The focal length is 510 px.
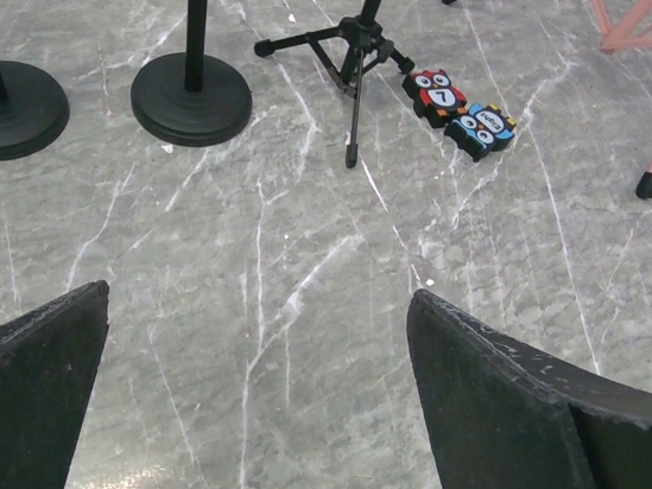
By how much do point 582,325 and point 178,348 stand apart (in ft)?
1.12

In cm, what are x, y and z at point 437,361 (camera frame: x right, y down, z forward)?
(2.6, 2.8, 12.5)

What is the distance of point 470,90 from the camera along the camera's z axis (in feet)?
1.98

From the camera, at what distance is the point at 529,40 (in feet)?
2.27

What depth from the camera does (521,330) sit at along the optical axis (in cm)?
44.4

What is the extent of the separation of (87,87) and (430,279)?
0.36 meters

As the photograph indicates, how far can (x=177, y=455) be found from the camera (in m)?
0.32

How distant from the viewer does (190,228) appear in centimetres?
41.5

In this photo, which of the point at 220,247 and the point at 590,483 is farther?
the point at 220,247

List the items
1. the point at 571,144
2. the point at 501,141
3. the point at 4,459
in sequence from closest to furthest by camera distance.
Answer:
the point at 4,459 < the point at 501,141 < the point at 571,144

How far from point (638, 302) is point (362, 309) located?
267mm

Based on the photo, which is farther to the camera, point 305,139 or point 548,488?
point 305,139

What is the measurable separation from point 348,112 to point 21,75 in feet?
1.03

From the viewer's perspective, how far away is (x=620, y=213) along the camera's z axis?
554mm

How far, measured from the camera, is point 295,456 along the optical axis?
34.3 centimetres

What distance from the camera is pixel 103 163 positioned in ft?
1.40

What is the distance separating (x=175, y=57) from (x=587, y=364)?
1.520 feet

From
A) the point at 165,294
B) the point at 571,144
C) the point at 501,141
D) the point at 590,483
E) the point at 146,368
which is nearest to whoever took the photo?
the point at 590,483

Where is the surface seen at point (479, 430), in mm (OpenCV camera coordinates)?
(29, 35, 100)

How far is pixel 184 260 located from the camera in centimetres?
39.8

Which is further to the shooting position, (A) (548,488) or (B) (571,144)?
(B) (571,144)

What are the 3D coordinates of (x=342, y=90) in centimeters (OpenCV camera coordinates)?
(1.7, -16.4, 54.8)

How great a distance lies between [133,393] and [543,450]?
0.31 metres
